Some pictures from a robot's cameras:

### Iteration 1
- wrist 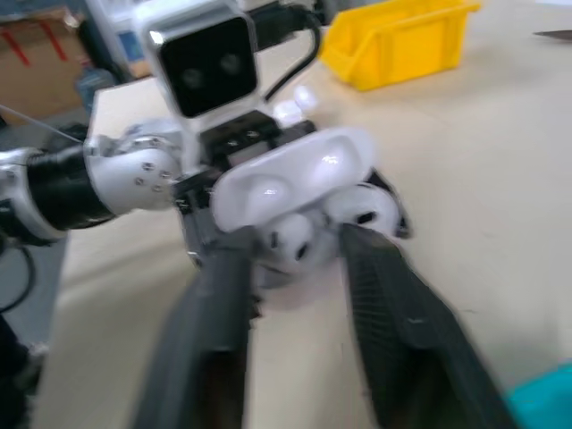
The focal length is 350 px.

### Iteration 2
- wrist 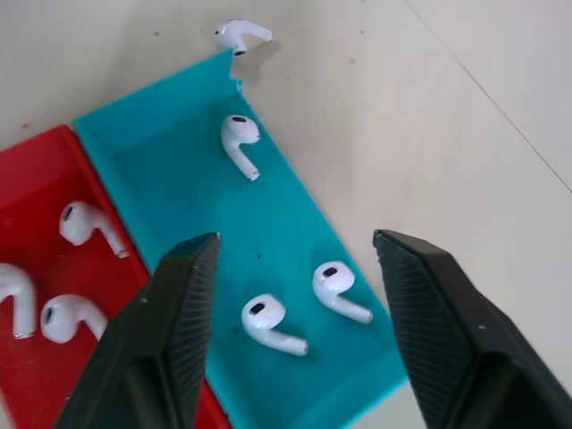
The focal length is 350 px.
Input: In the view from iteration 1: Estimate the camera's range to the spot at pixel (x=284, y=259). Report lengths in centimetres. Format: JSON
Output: {"estimate_cm": 10.9}
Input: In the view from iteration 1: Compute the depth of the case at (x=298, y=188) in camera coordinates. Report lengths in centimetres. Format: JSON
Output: {"estimate_cm": 11.0}
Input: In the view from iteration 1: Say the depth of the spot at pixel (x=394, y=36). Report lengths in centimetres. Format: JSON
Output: {"estimate_cm": 44.0}
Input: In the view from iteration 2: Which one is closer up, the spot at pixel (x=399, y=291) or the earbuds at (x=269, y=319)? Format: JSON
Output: {"estimate": "spot at pixel (x=399, y=291)"}
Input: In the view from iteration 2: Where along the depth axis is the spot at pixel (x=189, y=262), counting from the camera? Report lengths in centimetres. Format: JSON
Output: {"estimate_cm": 7.6}
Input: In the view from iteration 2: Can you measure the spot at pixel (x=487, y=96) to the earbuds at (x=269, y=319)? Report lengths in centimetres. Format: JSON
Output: {"estimate_cm": 18.2}
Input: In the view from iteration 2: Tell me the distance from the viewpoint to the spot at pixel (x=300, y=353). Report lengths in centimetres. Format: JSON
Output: {"estimate_cm": 14.8}
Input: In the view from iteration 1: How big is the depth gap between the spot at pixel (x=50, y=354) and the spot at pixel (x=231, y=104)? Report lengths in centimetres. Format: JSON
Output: {"estimate_cm": 7.2}
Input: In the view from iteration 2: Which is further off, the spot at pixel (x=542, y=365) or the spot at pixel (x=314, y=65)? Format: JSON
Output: {"estimate": "spot at pixel (x=314, y=65)"}
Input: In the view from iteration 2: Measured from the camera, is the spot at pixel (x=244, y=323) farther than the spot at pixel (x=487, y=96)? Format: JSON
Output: {"estimate": false}
